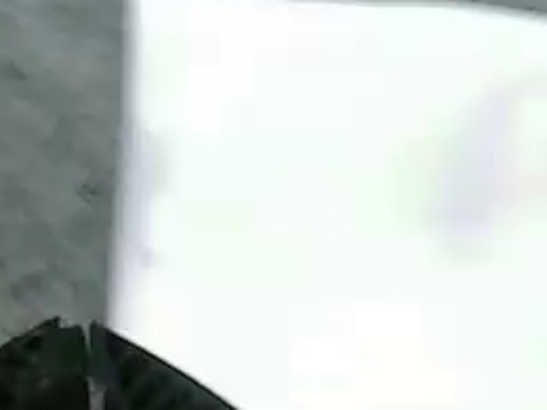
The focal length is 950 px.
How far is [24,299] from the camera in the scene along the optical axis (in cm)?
24.1

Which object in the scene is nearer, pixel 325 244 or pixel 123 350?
pixel 123 350

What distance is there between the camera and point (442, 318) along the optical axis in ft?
0.780

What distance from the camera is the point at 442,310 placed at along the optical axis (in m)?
0.238

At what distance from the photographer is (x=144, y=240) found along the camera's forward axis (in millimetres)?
225

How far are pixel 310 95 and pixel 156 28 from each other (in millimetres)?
39

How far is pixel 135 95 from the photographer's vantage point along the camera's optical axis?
0.743ft

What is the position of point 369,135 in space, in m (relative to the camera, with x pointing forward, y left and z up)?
(0.230, -0.022, 0.016)

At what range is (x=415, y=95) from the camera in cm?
23.1

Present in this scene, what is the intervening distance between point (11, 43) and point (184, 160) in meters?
0.055

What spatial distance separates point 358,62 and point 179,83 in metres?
0.042

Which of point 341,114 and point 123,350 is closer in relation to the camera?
point 123,350

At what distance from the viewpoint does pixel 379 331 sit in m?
0.235

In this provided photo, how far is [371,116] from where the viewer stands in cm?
23.0

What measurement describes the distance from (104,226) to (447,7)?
9.9 centimetres

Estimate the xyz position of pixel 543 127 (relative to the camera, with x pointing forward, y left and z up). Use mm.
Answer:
(238, -63, 18)

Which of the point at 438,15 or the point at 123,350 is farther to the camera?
the point at 438,15

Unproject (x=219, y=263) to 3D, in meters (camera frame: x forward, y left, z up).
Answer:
(0.226, 0.013, -0.014)

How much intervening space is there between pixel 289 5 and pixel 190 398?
0.421 feet

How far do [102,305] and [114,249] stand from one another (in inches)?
0.61

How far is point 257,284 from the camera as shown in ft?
0.747
